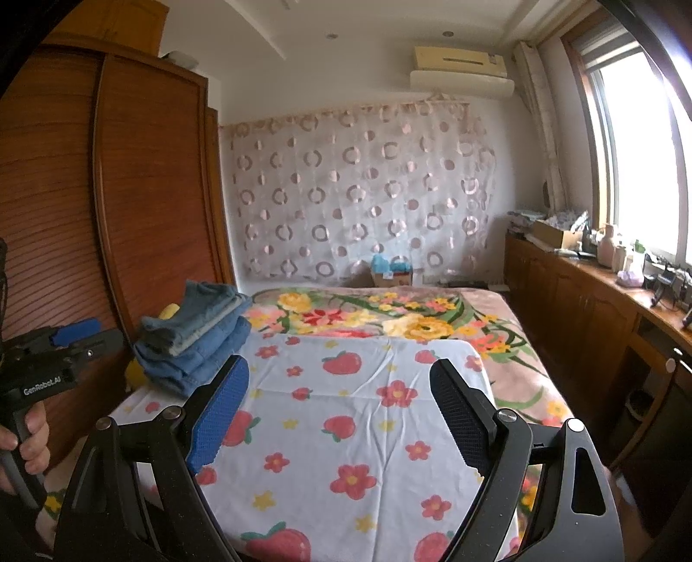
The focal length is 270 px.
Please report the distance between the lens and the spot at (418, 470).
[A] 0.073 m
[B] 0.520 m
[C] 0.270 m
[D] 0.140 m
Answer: C
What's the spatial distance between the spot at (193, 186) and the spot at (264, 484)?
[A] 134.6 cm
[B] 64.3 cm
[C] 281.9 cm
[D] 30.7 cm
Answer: A
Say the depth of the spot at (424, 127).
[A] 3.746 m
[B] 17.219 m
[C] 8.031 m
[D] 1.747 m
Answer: D
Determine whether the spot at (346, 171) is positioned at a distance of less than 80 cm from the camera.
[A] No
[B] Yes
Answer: A
